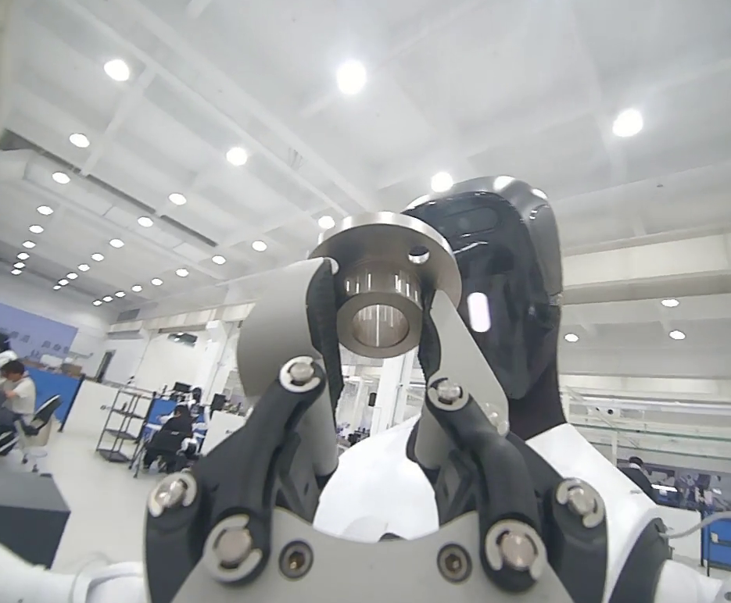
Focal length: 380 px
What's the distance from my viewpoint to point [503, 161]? About 338.0 centimeters.
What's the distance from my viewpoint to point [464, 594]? About 5.5 centimeters.
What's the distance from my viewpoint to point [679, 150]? About 281.7 centimeters.
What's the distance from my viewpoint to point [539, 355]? About 35.3 centimeters.
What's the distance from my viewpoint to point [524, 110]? About 290.0 centimeters.
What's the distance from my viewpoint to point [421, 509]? About 27.7 centimeters.
